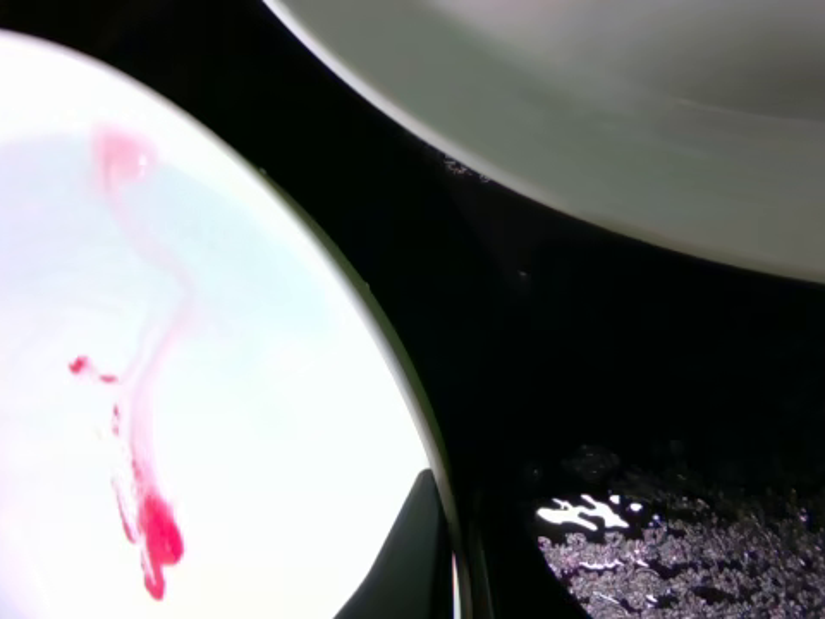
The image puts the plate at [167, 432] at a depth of 112 millimetres.
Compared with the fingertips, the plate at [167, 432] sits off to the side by 56 millimetres left.
